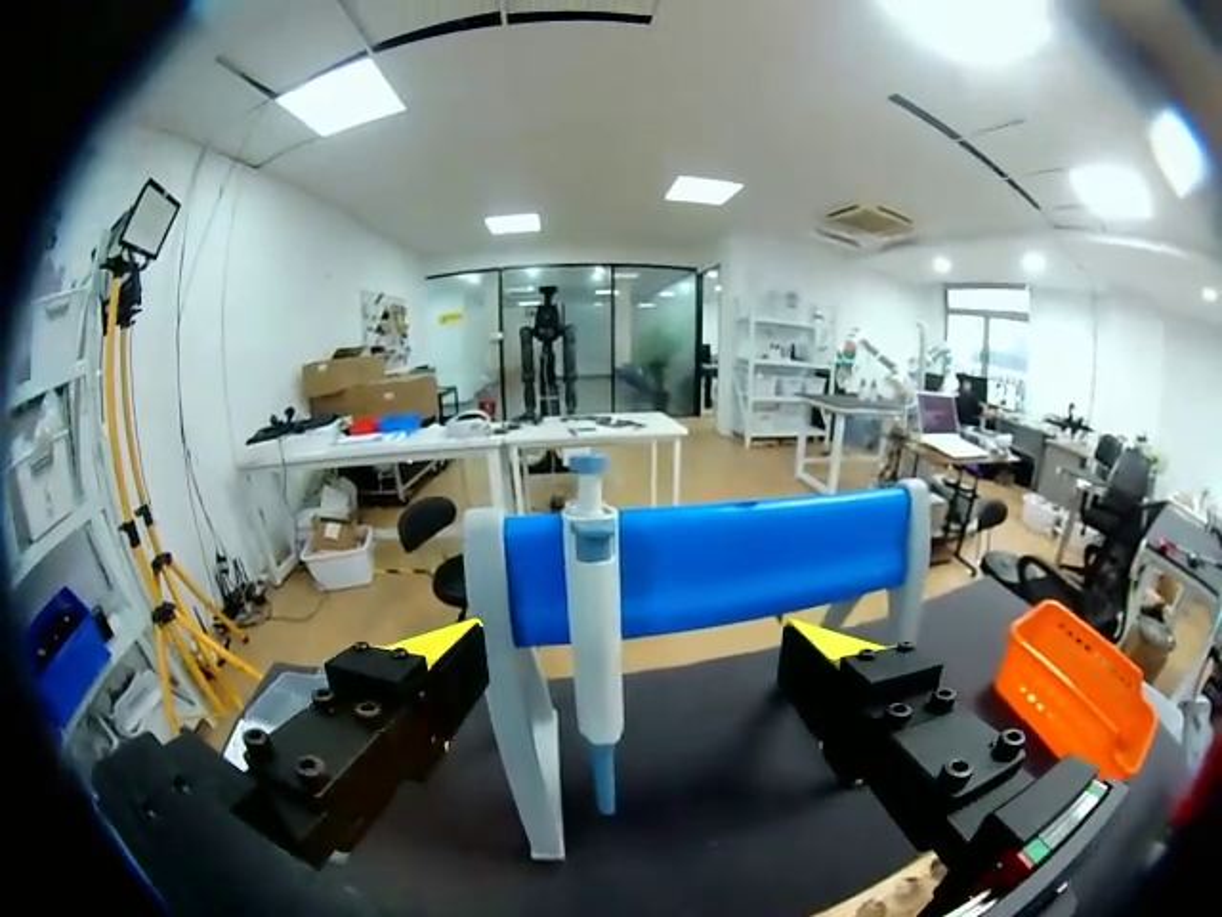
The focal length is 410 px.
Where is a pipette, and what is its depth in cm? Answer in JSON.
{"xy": [594, 648], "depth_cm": 17.3}
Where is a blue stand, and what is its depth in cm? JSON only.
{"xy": [709, 554], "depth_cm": 21.1}
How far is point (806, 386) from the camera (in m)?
4.449
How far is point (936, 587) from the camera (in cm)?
168.8
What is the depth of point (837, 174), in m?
2.162
